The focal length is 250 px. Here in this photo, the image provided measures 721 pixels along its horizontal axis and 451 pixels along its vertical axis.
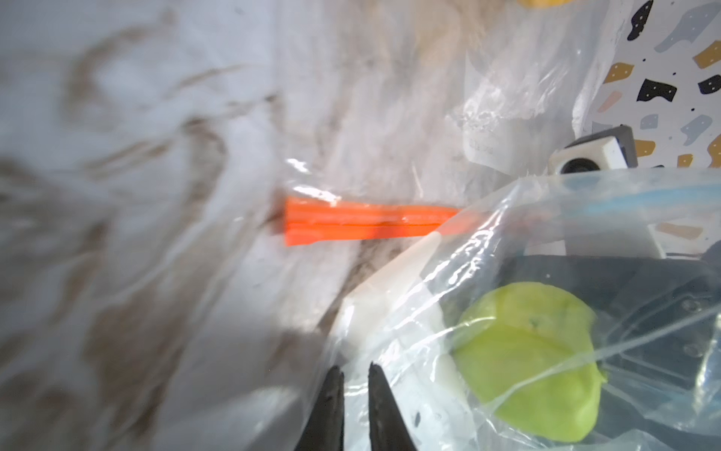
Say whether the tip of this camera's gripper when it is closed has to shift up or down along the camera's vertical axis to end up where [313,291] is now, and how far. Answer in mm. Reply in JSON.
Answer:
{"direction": "up", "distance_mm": 32}

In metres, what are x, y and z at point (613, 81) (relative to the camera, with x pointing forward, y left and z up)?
(0.424, -0.431, 0.240)

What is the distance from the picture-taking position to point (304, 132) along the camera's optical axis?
0.273 ft

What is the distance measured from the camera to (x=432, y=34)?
0.407 ft

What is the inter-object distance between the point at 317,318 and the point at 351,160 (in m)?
0.06

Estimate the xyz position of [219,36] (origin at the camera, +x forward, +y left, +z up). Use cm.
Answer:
(6.6, 3.6, 4.9)

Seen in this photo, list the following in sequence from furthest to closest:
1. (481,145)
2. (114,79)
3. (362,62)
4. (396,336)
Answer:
(481,145) → (396,336) → (362,62) → (114,79)

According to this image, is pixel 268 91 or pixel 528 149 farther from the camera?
pixel 528 149

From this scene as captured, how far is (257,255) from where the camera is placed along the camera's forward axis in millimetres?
76

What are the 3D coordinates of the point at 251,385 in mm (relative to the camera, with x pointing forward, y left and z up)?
(77, 32, -43)

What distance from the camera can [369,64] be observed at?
3.92 inches

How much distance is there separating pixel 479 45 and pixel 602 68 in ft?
1.51

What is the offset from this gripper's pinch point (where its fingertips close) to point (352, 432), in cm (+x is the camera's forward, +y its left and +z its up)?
(0.9, 0.2, -2.5)

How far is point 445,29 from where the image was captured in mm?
131

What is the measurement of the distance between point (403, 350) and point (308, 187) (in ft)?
0.29

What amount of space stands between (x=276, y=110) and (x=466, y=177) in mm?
119

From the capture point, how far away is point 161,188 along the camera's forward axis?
0.198ft

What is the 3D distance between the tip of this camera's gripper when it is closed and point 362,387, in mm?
16

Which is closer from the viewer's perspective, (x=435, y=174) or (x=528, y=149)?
(x=435, y=174)

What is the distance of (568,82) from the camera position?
11.71 inches

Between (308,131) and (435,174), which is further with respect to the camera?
(435,174)

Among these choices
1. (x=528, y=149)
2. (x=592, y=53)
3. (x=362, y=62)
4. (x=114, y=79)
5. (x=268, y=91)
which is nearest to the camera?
(x=114, y=79)

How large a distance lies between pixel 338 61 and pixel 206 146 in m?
0.05

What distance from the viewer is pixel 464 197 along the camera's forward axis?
153 mm

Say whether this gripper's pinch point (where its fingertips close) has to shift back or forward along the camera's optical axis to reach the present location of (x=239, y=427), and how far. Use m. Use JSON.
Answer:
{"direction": "back", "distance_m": 0.020}

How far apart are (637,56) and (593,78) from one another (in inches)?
3.15

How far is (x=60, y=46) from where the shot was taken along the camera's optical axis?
4.9cm
